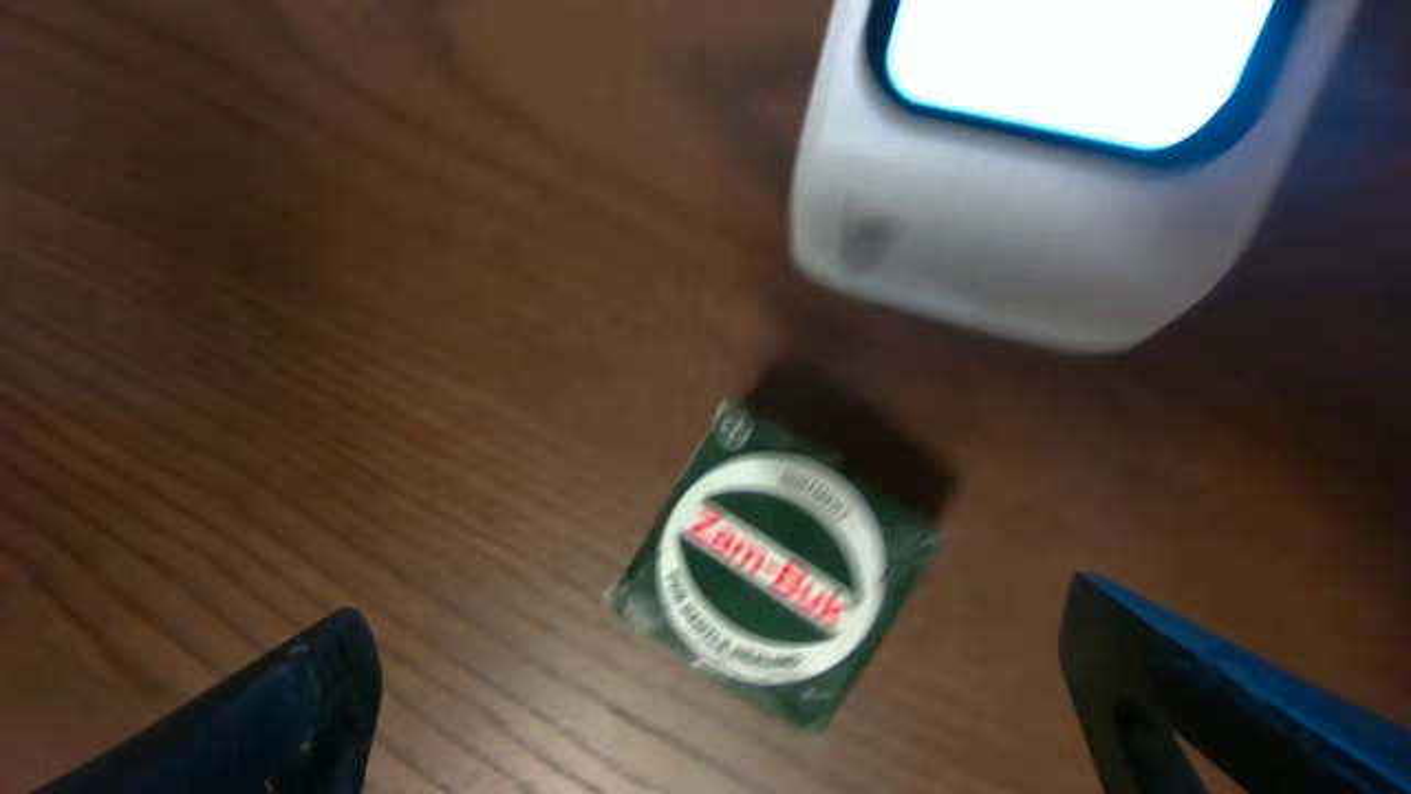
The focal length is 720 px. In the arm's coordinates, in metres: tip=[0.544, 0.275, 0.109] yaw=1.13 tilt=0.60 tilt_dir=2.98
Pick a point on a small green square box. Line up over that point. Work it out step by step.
Small green square box: at (783, 561)
Spot straight below the gripper: (762, 585)
Error right in the image ≈ 0.005 m
Error up in the image ≈ 0.006 m
Image right, in the arm's axes = (cos(yaw), sin(yaw)) = (cos(1.13), sin(1.13)) = (0.427, 0.904)
Image up, in the arm's axes = (-sin(yaw), cos(yaw)) = (-0.904, 0.427)
Move = error right · image right + error up · image up = 0.005 · (0.427, 0.904) + 0.006 · (-0.904, 0.427) = (-0.003, 0.007) m
New position = tip + move = (0.544, 0.275) + (-0.003, 0.007) = (0.541, 0.282) m
Distance to move = √((-0.003)² + 0.007²) = 0.008 m
Already lined up (within 0.02 m)? 0.008 < 0.02, so yes
